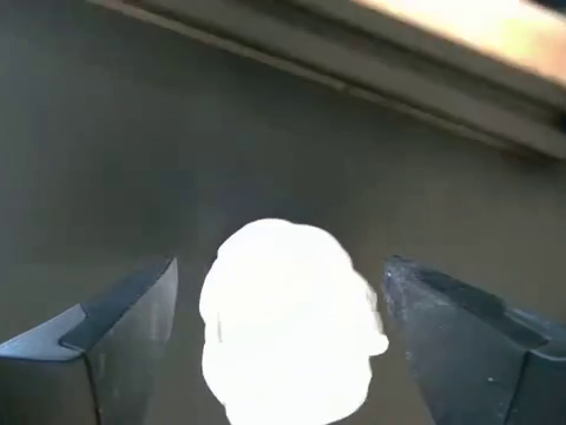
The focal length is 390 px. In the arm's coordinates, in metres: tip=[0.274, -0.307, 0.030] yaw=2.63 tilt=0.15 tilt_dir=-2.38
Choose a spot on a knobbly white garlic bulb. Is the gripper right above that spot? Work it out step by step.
Knobbly white garlic bulb: pixel (289, 318)
Going straight down, the gripper lands at: (290, 276)
Gap right in the image ≈ -0.001 m
Gap up in the image ≈ -0.009 m
Image right, in the arm's axes = (cos(yaw), sin(yaw)) = (cos(2.63), sin(2.63)) = (-0.872, 0.490)
Image up, in the arm's axes = (-sin(yaw), cos(yaw)) = (-0.490, -0.872)
Move = gap right × image right + gap up × image up = -0.001 × (-0.872, 0.490) + (-0.009) × (-0.490, -0.872) = (0.005, 0.007) m
Goal = tip + move = (0.274, -0.307) + (0.005, 0.007) = (0.279, -0.300) m
Length of the move = √(0.005² + 0.007²) = 0.009 m
Lined up (within 0.02 m)? 0.009 < 0.02, so yes
